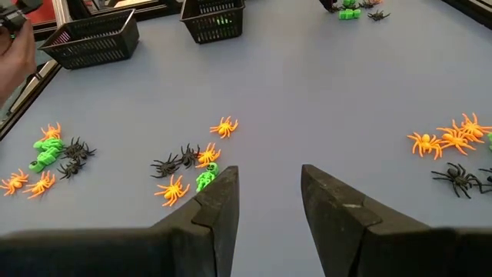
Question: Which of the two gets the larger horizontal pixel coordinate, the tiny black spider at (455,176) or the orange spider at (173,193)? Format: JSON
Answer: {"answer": "the tiny black spider"}

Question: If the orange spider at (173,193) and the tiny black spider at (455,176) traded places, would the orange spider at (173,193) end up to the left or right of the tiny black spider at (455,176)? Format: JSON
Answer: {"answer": "right"}

